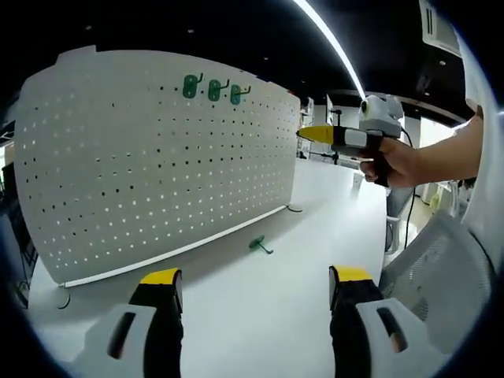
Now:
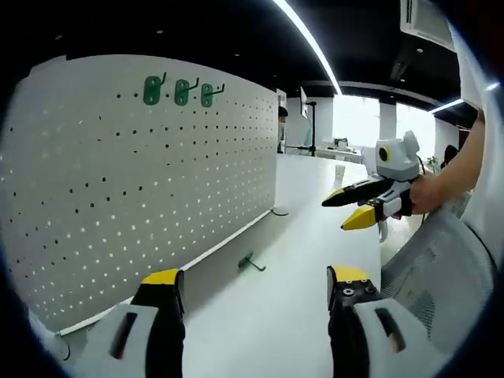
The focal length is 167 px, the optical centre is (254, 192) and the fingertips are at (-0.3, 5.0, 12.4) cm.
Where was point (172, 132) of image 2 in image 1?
[204, 123]
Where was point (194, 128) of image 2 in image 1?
[223, 122]
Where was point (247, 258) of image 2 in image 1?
[258, 241]
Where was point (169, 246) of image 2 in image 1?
[179, 222]
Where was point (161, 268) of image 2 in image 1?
[167, 243]
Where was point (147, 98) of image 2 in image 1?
[186, 92]
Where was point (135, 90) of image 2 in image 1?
[175, 84]
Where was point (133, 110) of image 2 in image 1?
[173, 101]
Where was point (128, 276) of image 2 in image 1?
[136, 243]
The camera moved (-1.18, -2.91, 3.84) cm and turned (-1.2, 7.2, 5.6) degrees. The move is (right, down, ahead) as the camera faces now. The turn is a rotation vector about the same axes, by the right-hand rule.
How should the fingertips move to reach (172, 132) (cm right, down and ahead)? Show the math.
In image 1: (204, 123)
Lens distortion: large, but it has little effect on this depth
Without the rotation = (204, 123) rotated by (1.2, -7.2, -5.6) degrees = (172, 122)
Parallax in y = 122 − 132 = -10 px
Pixels from centre = 122 − 192 = -70 px
Depth = (focal length × move down − pixels from centre × move ahead) ÷ parallax = (167 × (-2.91) − (-70) × 3.84) ÷ (-10) = (-485.97 − (-268.8)) ÷ (-10) = -217.17 ÷ (-10) = 21.7 cm
Right of the camera ≈ -12.2 cm
Down from the camera ≈ -9.0 cm
Offset = (right, down, depth) − fingertips = (-12.2, -9.0, 21.7) − (-0.3, 5.0, 12.4) = (-11.9, -14.0, 9.3) cm
Between the fingers? no
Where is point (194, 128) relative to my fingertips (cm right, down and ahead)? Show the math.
In image 1: (223, 122)
Lens distortion: small
Without the rotation = (223, 122) rotated by (1.2, -7.2, -5.6) degrees = (193, 120)
Parallax in y = 120 − 128 = -8 px, too small to triangulate
Depth by eye ≈ 24.9 cm
Right of the camera ≈ -9.8 cm
Down from the camera ≈ -10.5 cm
Offset = (right, down, depth) − fingertips = (-9.8, -10.5, 24.9) − (-0.3, 5.0, 12.4) = (-9.5, -15.5, 12.5) cm
Between the fingers? no
